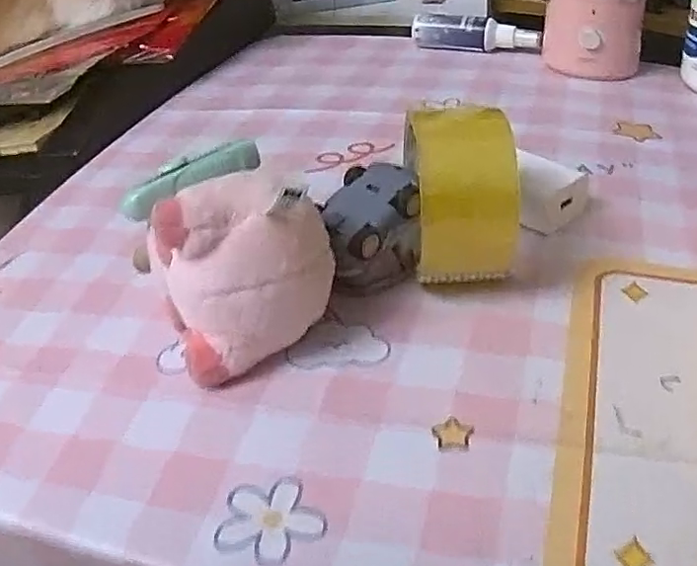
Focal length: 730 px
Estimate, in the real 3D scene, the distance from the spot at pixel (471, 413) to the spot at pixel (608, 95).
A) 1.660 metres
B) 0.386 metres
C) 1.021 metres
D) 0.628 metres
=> B) 0.386 metres
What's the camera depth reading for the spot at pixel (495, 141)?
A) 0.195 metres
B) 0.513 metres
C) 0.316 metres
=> C) 0.316 metres
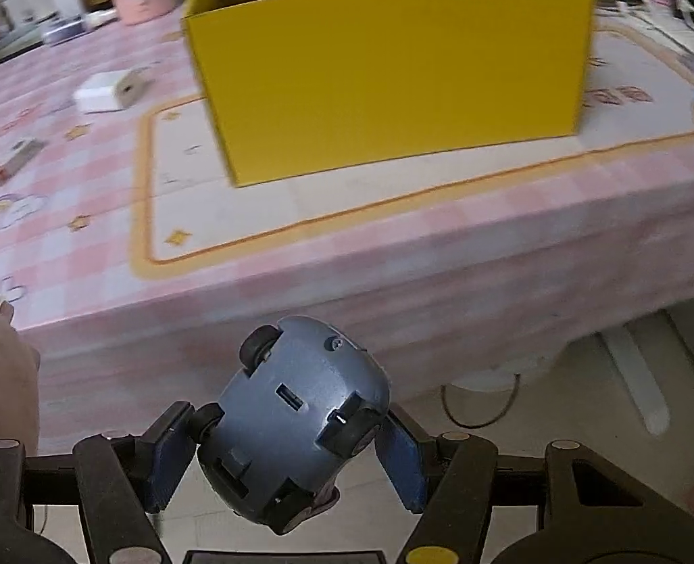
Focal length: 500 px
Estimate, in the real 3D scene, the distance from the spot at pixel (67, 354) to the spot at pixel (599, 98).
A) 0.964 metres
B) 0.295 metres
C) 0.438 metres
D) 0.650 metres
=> C) 0.438 metres
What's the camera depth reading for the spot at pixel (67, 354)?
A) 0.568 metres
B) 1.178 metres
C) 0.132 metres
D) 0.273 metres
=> D) 0.273 metres
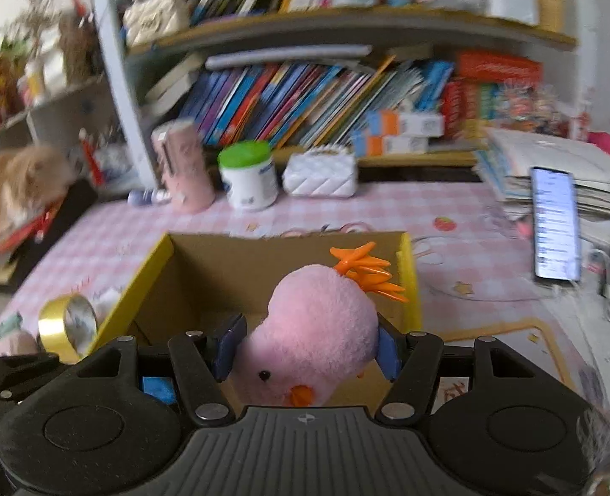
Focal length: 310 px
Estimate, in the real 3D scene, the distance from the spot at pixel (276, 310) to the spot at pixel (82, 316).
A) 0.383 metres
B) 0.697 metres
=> A) 0.383 metres
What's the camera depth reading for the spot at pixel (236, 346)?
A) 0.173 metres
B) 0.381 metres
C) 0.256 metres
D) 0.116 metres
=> D) 0.116 metres
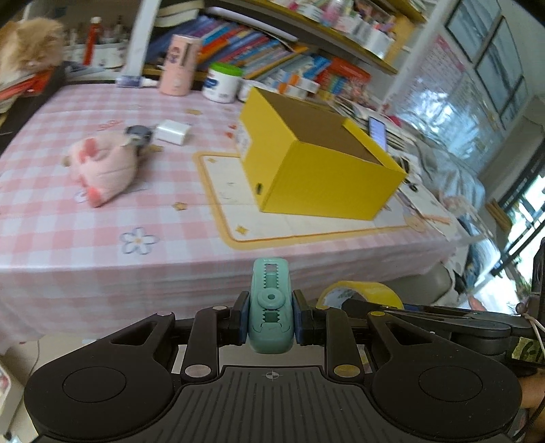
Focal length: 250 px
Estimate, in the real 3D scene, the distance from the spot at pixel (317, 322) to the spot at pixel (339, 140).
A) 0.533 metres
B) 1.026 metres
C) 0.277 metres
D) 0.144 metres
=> A) 0.533 metres
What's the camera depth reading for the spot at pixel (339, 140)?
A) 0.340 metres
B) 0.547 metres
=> B) 0.547 metres
